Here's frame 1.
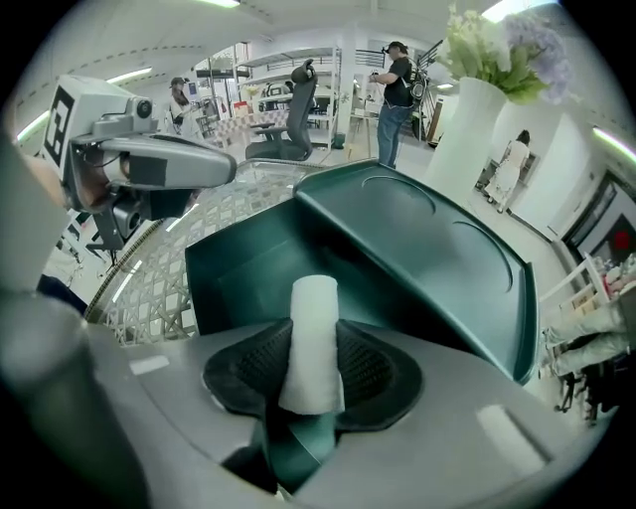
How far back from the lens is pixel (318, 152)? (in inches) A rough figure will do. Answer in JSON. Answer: {"value_in": 98}
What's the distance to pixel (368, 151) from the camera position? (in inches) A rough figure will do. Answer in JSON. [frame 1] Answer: {"value_in": 76}
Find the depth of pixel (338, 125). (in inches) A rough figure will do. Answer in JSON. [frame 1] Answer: {"value_in": 100}
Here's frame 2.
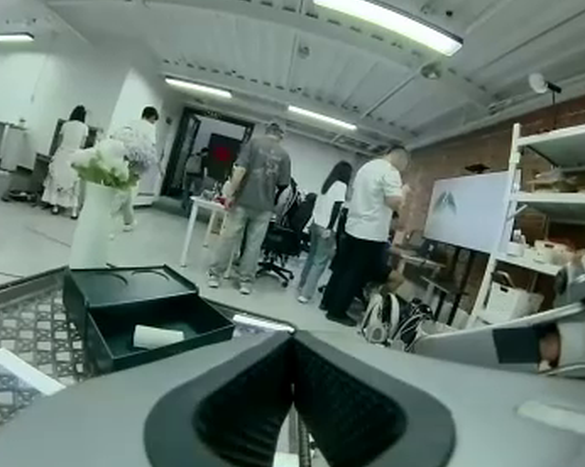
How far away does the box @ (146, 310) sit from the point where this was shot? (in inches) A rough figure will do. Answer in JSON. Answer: {"value_in": 17}
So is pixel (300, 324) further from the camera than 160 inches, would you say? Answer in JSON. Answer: {"value": false}
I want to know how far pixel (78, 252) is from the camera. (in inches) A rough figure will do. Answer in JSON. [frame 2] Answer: {"value_in": 19}
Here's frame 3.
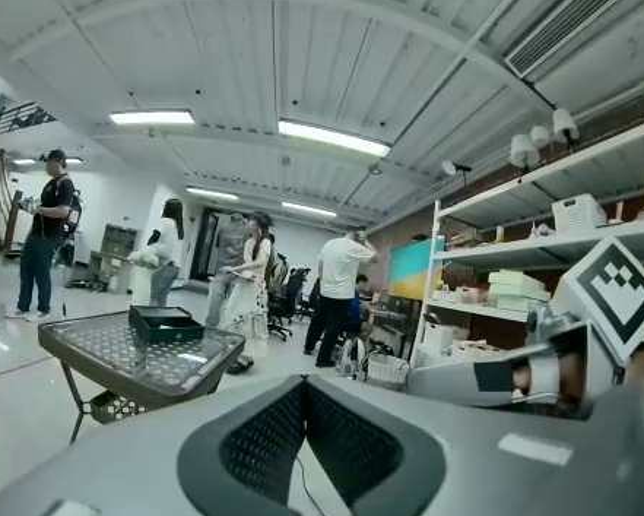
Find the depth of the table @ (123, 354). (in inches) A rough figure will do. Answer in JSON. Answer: {"value_in": 19}
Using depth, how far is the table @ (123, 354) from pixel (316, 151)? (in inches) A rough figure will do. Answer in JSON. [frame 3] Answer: {"value_in": 122}
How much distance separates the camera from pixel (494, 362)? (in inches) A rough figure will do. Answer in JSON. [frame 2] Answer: {"value_in": 4}
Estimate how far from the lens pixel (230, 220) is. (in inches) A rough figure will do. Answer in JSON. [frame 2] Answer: {"value_in": 92}
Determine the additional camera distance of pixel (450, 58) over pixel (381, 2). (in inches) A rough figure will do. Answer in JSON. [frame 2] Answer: {"value_in": 29}
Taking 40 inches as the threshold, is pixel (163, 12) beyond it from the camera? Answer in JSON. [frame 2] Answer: {"value": true}
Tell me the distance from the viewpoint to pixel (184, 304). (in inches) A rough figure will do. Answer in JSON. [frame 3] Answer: {"value_in": 152}
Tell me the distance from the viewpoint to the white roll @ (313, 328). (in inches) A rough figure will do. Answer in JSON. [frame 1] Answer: {"value_in": 4}
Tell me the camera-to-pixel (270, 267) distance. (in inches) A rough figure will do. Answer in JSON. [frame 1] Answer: {"value_in": 6}
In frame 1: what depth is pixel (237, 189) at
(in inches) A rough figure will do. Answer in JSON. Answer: {"value_in": 12}
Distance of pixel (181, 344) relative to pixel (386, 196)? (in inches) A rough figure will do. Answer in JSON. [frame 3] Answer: {"value_in": 171}
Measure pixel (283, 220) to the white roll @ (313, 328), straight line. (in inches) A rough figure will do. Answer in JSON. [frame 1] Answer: {"value_in": 4}
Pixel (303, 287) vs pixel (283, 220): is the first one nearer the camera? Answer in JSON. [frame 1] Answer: {"value": true}
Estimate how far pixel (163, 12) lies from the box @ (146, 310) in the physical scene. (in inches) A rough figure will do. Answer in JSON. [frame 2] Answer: {"value_in": 145}
